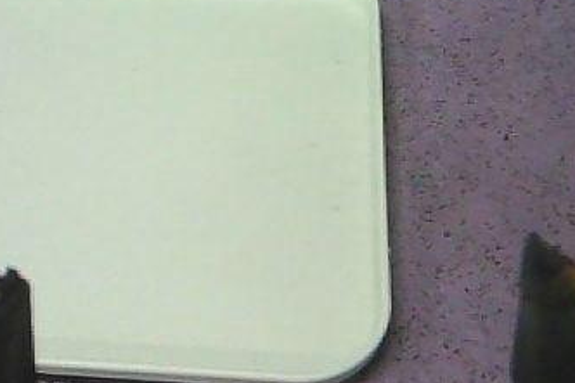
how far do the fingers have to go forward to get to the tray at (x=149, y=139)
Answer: approx. 10.8 in
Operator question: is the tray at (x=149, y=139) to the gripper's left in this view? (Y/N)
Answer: Y
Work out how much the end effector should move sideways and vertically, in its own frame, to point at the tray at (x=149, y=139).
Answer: 2.1 in left, 3.6 in down
